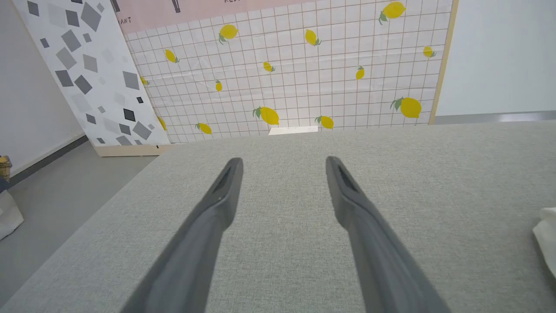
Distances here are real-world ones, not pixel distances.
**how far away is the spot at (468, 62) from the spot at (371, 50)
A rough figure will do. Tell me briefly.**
About 51 cm.

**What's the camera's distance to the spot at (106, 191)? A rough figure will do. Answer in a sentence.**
Its depth is about 106 cm.

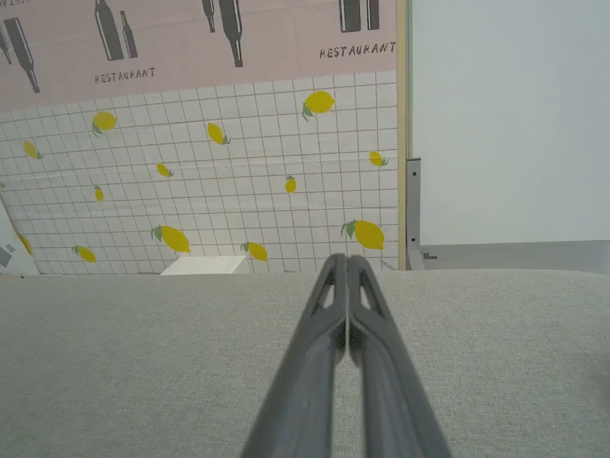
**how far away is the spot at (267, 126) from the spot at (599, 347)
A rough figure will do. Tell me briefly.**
About 81 cm.

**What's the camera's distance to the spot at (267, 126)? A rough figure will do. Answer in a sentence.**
Its depth is about 90 cm.

